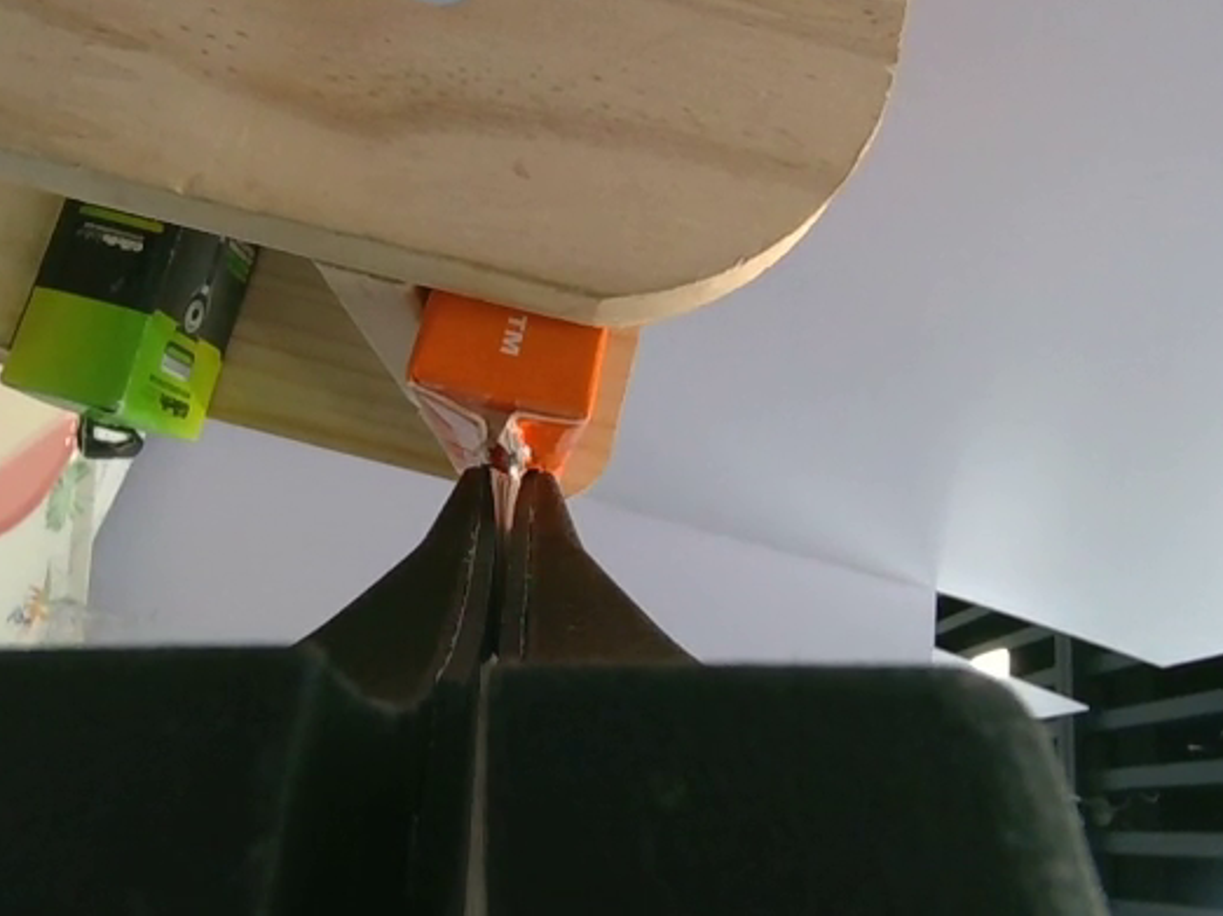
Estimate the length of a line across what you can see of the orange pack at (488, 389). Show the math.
True size ≈ 2.5 cm
Endpoints: (408, 370), (590, 413)
Apparent size = sqrt((590 - 408)^2 + (413 - 370)^2) = 187 px
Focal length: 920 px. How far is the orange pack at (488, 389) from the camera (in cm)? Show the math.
Depth = focal length * true size / apparent size = 920 * 2.5 / 187 = 12.3 cm
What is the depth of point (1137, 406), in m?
0.662
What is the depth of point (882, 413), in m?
0.775
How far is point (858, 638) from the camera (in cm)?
104.1
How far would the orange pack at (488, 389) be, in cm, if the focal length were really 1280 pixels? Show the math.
Depth = focal length * true size / apparent size = 1280 * 2.5 / 187 = 17.1 cm
